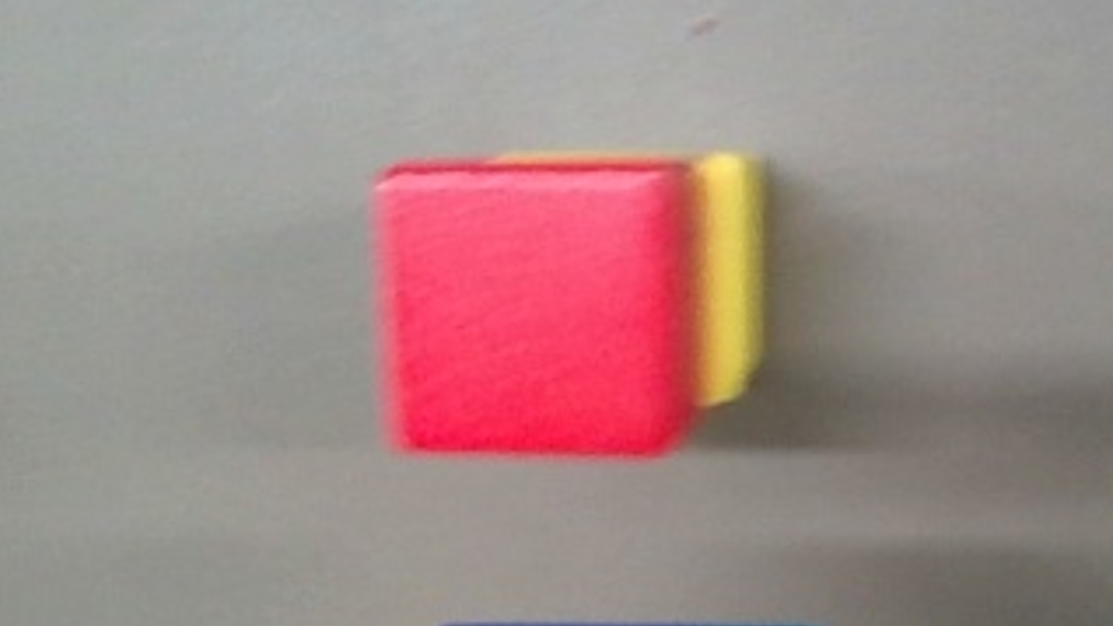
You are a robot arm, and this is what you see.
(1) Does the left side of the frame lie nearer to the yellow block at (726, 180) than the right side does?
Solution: No.
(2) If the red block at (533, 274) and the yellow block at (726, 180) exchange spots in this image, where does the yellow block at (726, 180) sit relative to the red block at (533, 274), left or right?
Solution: Left.
